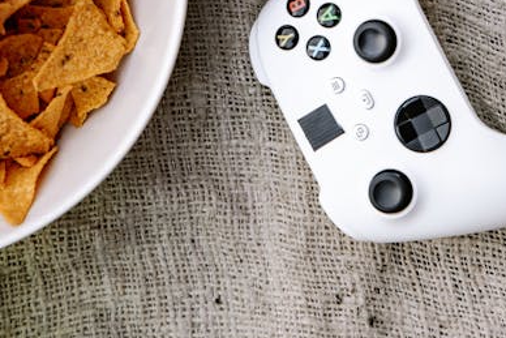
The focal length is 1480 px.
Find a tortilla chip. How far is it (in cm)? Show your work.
Location: (82, 48)
Opposite edges: (39, 90), (106, 20)
Size in the image = sqrt((106 - 39)**2 + (90 - 20)**2) = 97 px
True size ~ 4.1 cm
Distance = focal length * true size / size in the image = 1480 * 4.1 / 97 = 62.6 cm
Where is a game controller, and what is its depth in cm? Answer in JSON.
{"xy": [393, 92], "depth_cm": 64.7}
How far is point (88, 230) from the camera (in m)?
0.68
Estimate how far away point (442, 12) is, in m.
0.68
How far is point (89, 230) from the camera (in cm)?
67.7
